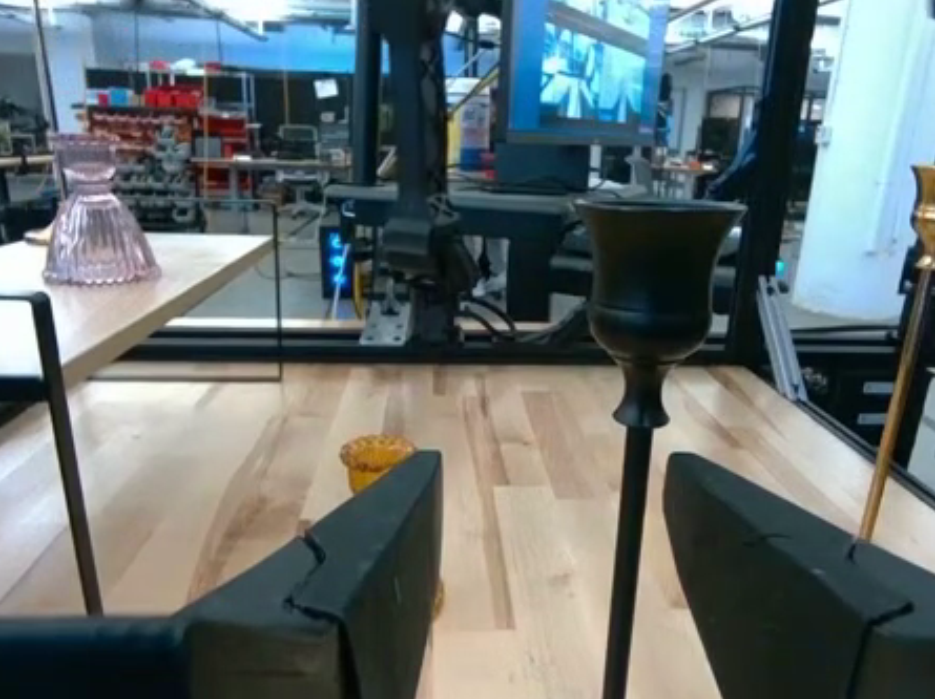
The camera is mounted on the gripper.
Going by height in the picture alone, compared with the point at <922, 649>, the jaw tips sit higher.
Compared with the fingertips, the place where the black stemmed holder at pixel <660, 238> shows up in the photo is higher.
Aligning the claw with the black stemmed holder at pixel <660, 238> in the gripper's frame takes 0.021 m to the right and 0.034 m up.
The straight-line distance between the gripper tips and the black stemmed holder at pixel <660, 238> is 0.050 m.
